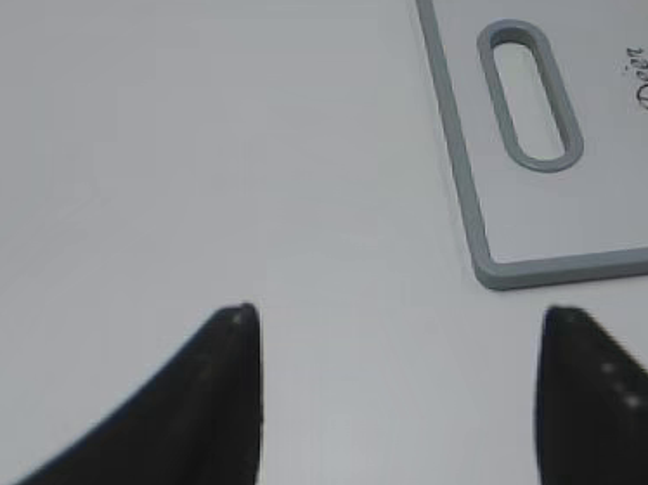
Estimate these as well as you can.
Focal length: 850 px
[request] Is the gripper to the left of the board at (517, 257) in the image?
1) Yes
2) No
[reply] 1
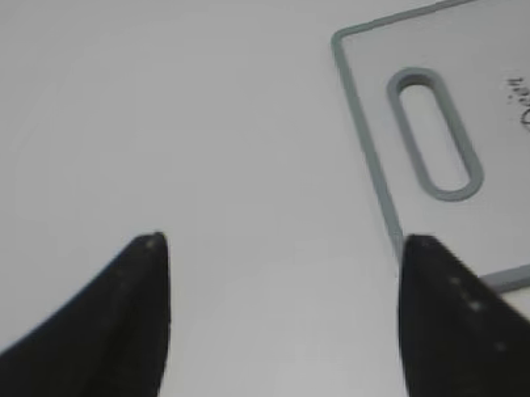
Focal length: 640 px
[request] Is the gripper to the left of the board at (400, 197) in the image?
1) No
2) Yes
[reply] 2
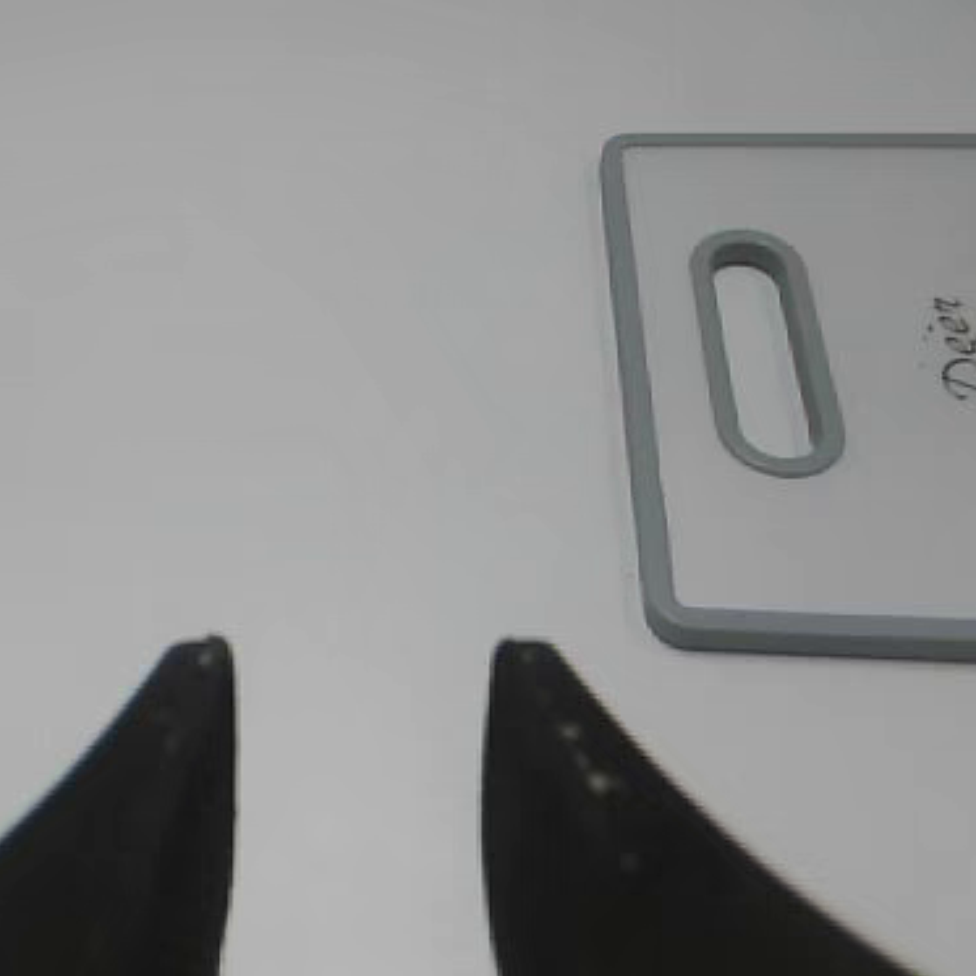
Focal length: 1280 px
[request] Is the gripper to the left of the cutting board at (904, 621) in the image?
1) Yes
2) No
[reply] 1
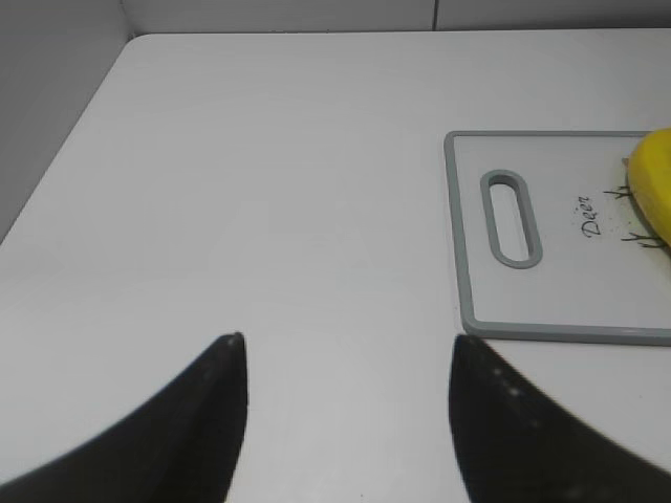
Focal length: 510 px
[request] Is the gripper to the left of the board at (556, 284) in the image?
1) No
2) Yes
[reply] 2
